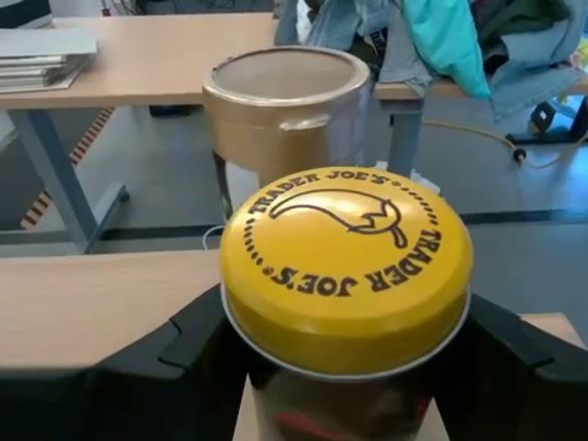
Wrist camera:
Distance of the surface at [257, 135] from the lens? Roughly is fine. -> 13 centimetres.
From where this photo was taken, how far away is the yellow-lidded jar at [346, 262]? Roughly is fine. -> 7 centimetres.
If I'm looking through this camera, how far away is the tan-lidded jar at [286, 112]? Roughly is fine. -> 12 centimetres.
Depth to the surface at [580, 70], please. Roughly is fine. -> 85 centimetres.
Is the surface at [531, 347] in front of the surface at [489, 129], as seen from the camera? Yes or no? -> Yes.
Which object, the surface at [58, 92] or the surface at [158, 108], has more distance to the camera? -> The surface at [158, 108].
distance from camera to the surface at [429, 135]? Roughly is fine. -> 226 centimetres.
